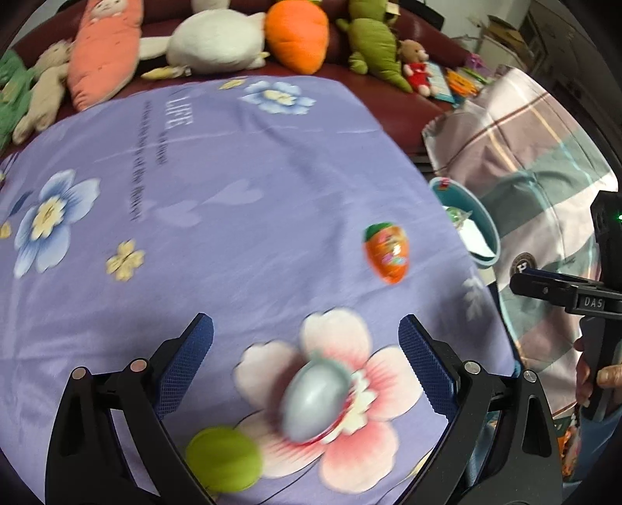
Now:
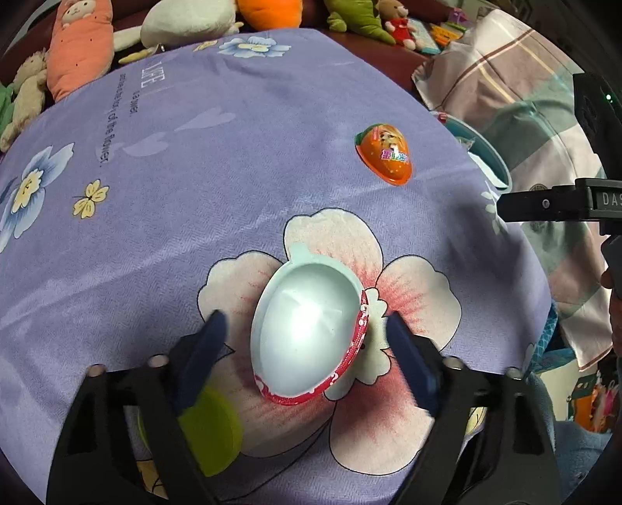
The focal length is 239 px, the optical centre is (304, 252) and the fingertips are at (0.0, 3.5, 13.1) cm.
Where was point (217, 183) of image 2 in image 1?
[247, 272]
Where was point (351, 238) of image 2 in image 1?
[350, 332]
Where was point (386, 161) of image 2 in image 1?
[387, 265]
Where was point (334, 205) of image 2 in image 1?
[342, 303]
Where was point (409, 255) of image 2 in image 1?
[391, 345]
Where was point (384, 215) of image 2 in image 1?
[378, 312]
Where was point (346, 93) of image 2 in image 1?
[362, 173]
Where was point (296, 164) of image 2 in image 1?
[314, 260]
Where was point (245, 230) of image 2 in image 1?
[272, 321]
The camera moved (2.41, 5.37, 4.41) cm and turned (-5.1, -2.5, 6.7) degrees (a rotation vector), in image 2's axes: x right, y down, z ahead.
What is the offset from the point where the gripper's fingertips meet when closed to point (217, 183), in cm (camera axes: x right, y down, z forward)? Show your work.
In image 1: (247, 272)
Lens distortion: too large to triangulate
Depth ≈ 15.7 cm
Right of the camera ≈ -6.1 cm
Down from the camera ≈ -4.9 cm
Offset = (right, down, depth) - fingertips = (-6.1, -4.9, 15.7) - (0.0, 3.5, 13.1) = (-6.1, -8.4, 2.6) cm
If I closed now, would that point be between the fingertips? no
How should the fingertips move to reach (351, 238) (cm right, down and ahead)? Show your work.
In image 1: (350, 332)
Lens distortion: too large to triangulate
Depth ≈ 15.0 cm
Right of the camera = (x - centre x) × depth / focal length = (351 - 304) × 15.0 / 239 = 2.9 cm
Down from the camera = (y - centre y) × depth / focal length = (238 - 252) × 15.0 / 239 = -0.9 cm
Offset = (right, down, depth) - fingertips = (2.9, -0.9, 15.0) - (0.0, 3.5, 13.1) = (2.9, -4.4, 1.9) cm
If I closed now, would that point be between the fingertips? no
